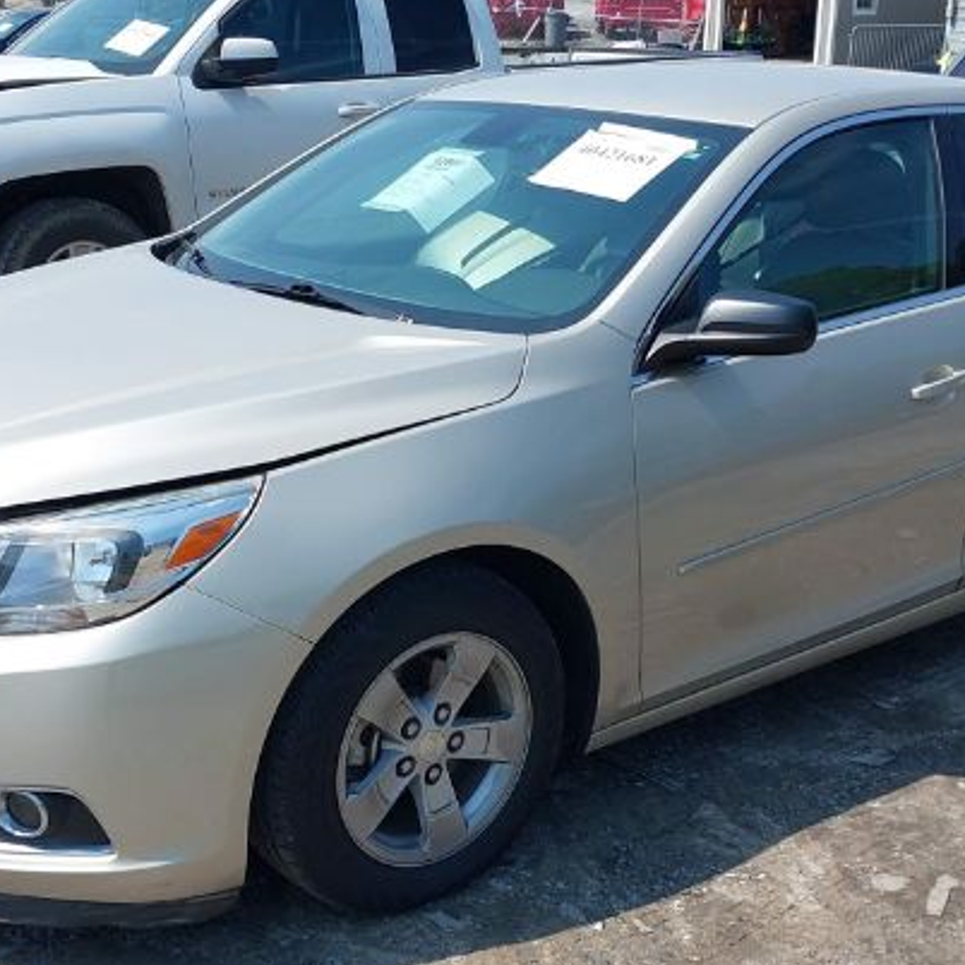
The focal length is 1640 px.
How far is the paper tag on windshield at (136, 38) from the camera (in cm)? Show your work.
Edge pixels: (105, 47), (168, 29)
Physical size: about 33.7 cm
Apparent size = sqrt((168 - 105)^2 + (47 - 29)^2) = 66 px
Depth = focal length * physical size / apparent size = 1640 * 33.7 / 66 = 837.4 cm
